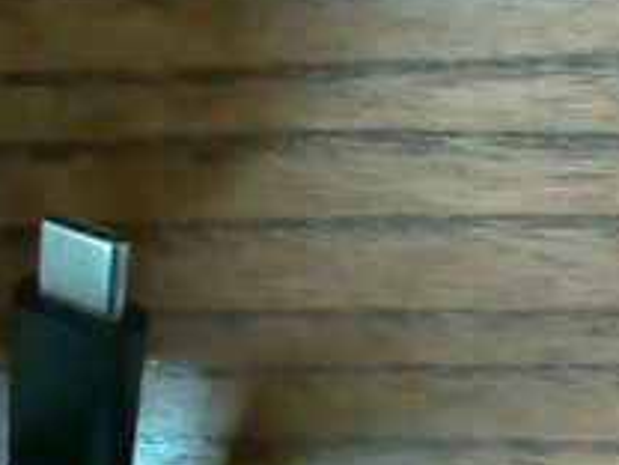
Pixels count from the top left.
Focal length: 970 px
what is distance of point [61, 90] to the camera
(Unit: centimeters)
7.7cm

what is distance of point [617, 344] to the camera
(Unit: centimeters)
9.7cm

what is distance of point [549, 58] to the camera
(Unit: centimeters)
8.4cm

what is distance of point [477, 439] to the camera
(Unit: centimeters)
9.9cm

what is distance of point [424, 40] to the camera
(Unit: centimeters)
8.1cm

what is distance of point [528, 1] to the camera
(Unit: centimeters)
8.1cm

